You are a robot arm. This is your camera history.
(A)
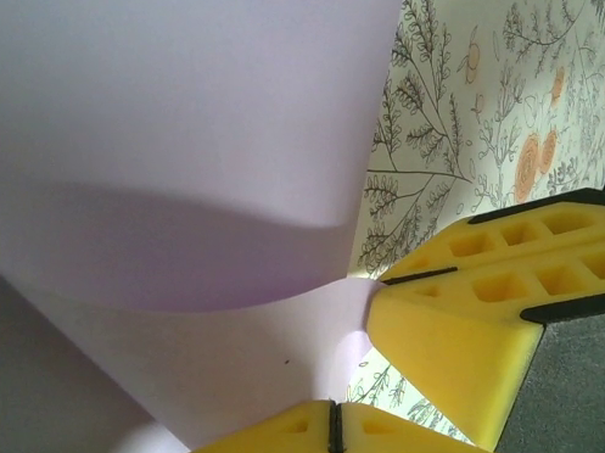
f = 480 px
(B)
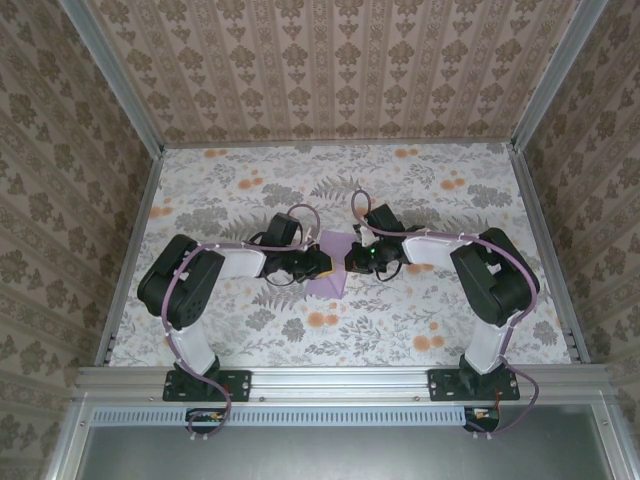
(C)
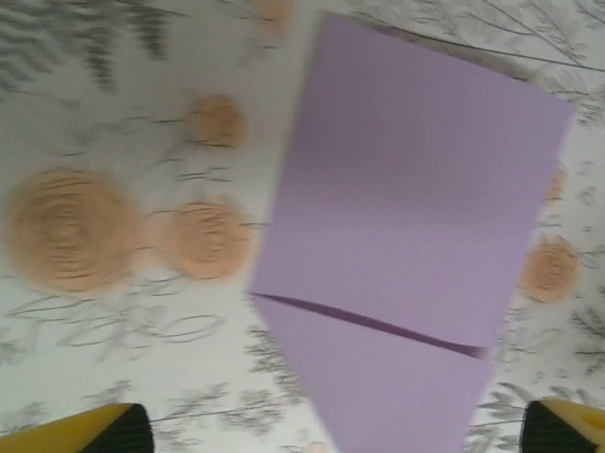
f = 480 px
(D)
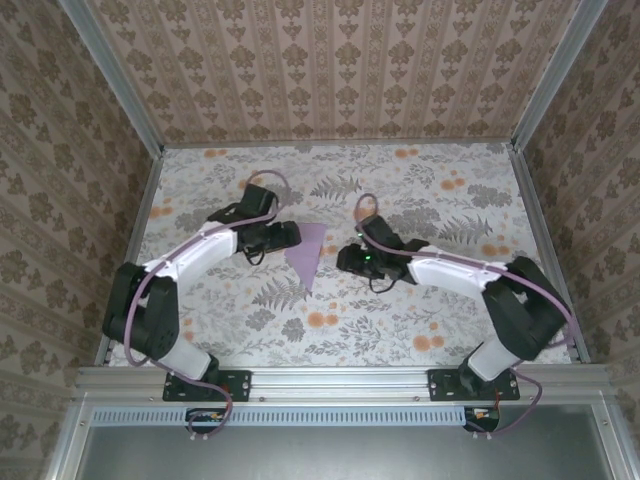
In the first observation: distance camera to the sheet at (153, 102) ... 8 centimetres.
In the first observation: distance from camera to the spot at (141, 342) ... 8 centimetres.
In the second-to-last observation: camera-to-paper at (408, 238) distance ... 18 centimetres.
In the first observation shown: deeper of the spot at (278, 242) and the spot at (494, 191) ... The spot at (494, 191).
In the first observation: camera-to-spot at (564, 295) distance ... 9 centimetres.
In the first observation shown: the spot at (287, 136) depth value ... 10 centimetres.
